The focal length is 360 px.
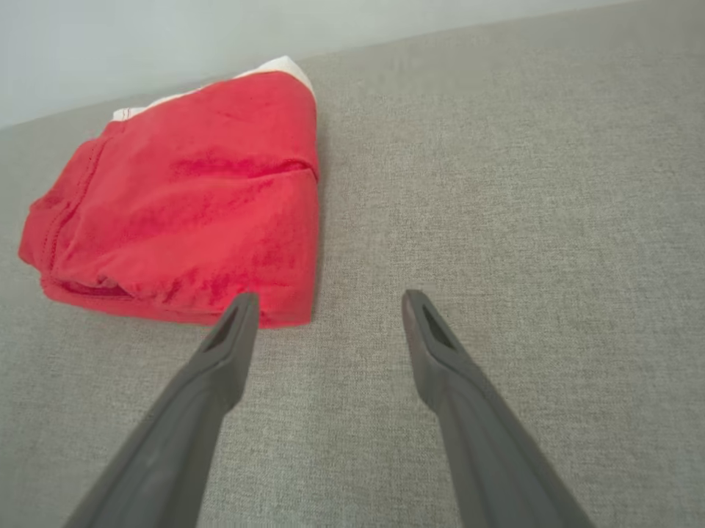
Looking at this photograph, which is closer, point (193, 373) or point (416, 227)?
point (193, 373)

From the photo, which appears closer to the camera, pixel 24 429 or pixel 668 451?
pixel 668 451

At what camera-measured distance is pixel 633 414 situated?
141mm

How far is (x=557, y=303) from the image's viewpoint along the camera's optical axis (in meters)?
0.168

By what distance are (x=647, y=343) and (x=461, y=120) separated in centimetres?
16.6

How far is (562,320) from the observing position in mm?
164

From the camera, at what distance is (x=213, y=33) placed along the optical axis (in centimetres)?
47.8

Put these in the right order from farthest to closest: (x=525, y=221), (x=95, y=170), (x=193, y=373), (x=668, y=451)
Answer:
(x=95, y=170), (x=525, y=221), (x=668, y=451), (x=193, y=373)

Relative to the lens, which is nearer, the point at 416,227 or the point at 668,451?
the point at 668,451

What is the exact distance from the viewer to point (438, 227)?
200 mm

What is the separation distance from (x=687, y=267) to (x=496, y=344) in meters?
0.095

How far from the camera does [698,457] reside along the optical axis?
0.425 ft

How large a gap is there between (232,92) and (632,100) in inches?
9.51

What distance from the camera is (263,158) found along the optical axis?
7.85 inches

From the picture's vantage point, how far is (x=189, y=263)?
6.70 inches

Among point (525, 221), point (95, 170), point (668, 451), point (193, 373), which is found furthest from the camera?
point (95, 170)

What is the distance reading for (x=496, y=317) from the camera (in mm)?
170

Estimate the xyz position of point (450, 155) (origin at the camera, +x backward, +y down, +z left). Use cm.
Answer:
(-22.6, -6.7, -6.0)

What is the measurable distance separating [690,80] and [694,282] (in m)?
0.146

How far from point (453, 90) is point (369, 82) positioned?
0.223ft

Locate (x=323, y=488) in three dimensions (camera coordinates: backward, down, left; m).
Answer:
(-0.151, 0.100, 0.013)

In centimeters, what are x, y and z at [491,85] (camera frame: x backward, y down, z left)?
(-25.6, -12.3, -9.6)

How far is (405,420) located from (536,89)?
0.227m
